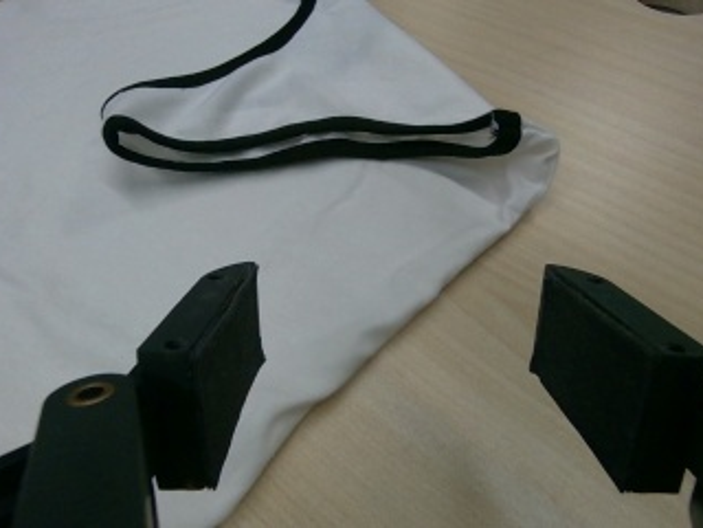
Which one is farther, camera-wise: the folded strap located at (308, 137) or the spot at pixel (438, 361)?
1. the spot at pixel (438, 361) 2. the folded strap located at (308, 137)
2.
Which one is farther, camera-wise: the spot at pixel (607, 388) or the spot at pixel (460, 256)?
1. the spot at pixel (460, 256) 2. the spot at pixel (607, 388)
1.
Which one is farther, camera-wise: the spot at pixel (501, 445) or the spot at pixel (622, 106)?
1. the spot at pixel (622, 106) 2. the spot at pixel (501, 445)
1.
